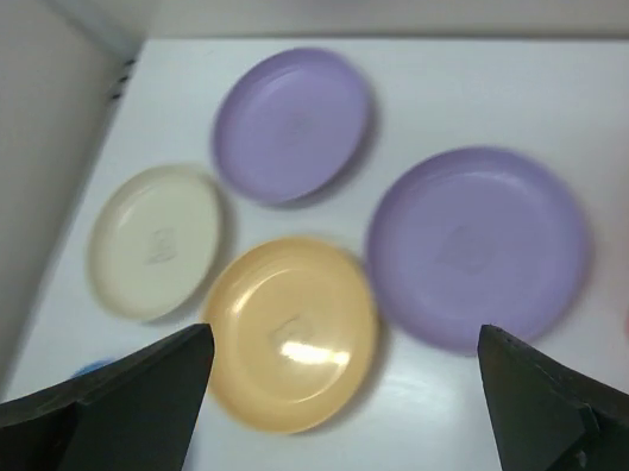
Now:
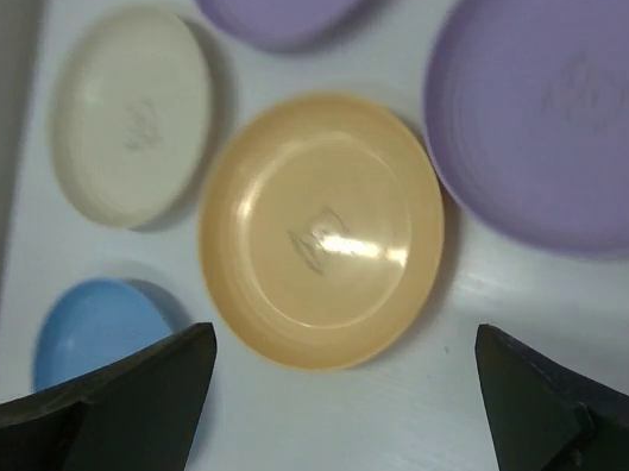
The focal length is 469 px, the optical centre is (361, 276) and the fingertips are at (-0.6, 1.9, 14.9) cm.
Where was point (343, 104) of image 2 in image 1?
[312, 245]
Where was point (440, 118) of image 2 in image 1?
[378, 258]
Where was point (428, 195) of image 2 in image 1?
[367, 310]
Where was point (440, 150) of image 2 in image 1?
[377, 280]
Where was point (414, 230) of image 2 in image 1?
[356, 334]
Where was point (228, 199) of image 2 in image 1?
[223, 304]
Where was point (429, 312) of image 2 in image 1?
[363, 395]
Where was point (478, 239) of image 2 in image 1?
[399, 346]
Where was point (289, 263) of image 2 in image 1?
[265, 353]
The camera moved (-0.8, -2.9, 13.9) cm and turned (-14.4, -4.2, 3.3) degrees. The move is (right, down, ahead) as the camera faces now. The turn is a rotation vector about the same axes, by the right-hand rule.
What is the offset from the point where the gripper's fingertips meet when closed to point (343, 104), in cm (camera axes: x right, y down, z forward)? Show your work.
Match in image 1: (312, 245)
Lens distortion: small, but the point shifts too little to triangulate reliably
Estimated depth ≈ 33.6 cm
Right of the camera = (x - centre x) · depth / focal length = (343 - 361) · 33.6 / 469 = -1.3 cm
Down from the camera = (y - centre y) · depth / focal length = (104 - 276) · 33.6 / 469 = -12.3 cm
Offset = (right, down, depth) - fingertips = (-1.3, -12.3, 33.6) - (-0.6, 1.9, 14.9) = (-0.7, -14.2, 18.7) cm
Between the fingers? no
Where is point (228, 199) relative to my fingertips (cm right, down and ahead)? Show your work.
Match in image 1: (223, 304)
Lens distortion: small
Without the rotation = (223, 304) rotated by (14.4, 4.2, -3.3) degrees = (256, 193)
Disparity in x = 256 - 228 = 28 px
Pixels from centre = 256 - 361 = -105 px
Depth = (focal length · move right - pixels from centre · move ahead) / disparity = (469 · (-0.8) - (-105) · 13.9) / 28 = (-375.2 - (-1459.5)) / 28 = 1084.3 / 28 = 38.7 cm
Right of the camera = (x - centre x) · depth / focal length = (228 - 361) · 38.7 / 469 = -11.0 cm
Down from the camera = (y - centre y) · depth / focal length = (199 - 276) · 38.7 / 469 = -6.4 cm
Offset = (right, down, depth) - fingertips = (-11.0, -6.4, 38.7) - (-0.6, 1.9, 14.9) = (-10.4, -8.3, 23.8) cm
Between the fingers? no
